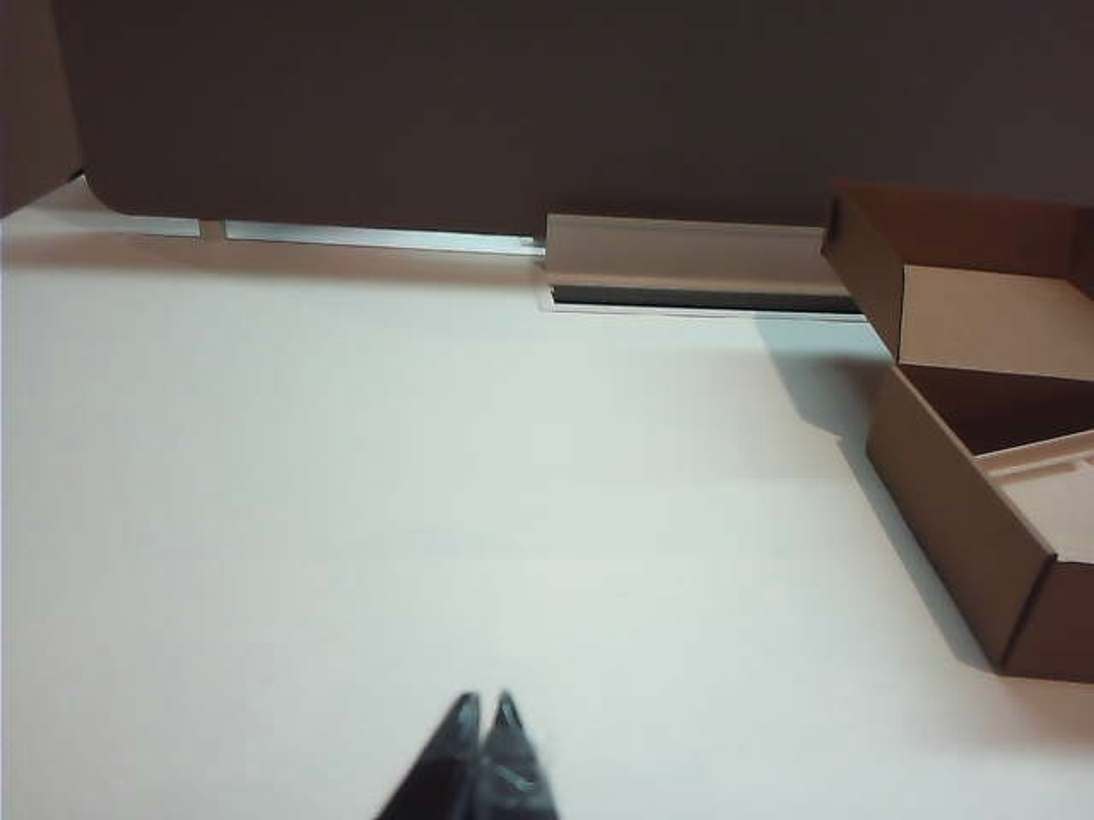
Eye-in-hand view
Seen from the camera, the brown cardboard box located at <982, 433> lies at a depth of 0.482 meters.
